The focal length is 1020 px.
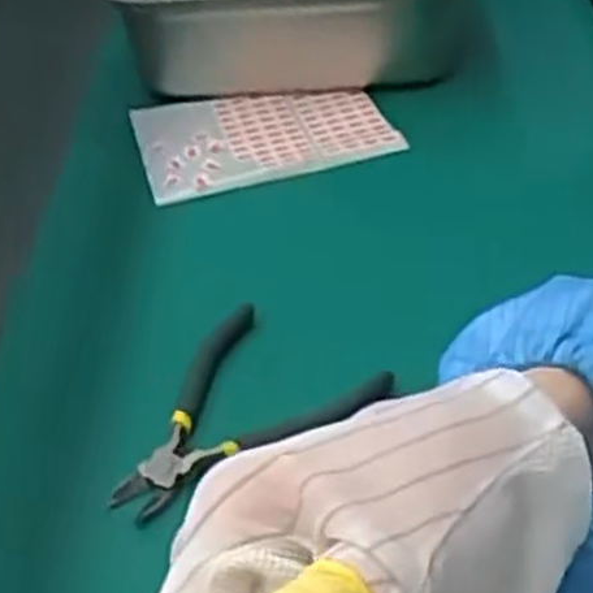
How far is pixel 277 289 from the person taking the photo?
0.687 metres

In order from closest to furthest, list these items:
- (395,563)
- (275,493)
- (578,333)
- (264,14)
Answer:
1. (395,563)
2. (275,493)
3. (578,333)
4. (264,14)

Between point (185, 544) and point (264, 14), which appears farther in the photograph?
point (264, 14)

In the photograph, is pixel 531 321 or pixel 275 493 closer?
pixel 275 493

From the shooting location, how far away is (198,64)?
0.672 m

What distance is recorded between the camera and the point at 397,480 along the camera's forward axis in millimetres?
227

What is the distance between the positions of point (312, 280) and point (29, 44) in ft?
0.793

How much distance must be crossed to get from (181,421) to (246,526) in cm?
22.0

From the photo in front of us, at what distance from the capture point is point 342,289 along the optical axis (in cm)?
70.1

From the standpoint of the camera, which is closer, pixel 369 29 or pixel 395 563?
pixel 395 563

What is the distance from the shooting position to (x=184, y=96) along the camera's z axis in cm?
69.4

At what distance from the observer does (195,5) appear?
63.3 cm

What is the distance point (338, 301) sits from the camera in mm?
707

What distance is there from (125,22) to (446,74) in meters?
0.210

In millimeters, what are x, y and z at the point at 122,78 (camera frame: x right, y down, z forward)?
(-114, -144, 685)

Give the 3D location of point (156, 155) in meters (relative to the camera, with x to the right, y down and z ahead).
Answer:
(-0.086, -0.087, 0.640)

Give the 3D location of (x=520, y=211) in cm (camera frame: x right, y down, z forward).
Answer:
(16.1, -6.1, 72.2)

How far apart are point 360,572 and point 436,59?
1.677 feet

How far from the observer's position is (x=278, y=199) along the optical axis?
2.040 feet

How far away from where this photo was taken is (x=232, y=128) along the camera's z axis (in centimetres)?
66.4

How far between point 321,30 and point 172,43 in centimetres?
9.7

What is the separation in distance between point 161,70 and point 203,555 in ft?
1.650

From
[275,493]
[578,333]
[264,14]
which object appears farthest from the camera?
[264,14]
